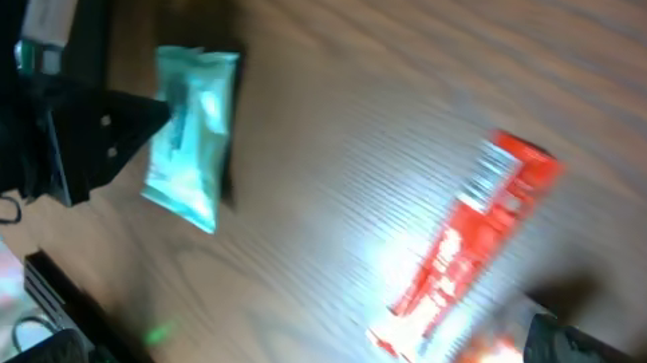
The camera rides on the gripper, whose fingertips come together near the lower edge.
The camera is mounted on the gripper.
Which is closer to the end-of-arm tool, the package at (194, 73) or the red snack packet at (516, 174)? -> It would be the red snack packet.
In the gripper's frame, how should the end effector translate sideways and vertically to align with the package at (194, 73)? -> Move 7.5 cm to the left and 2.4 cm up.
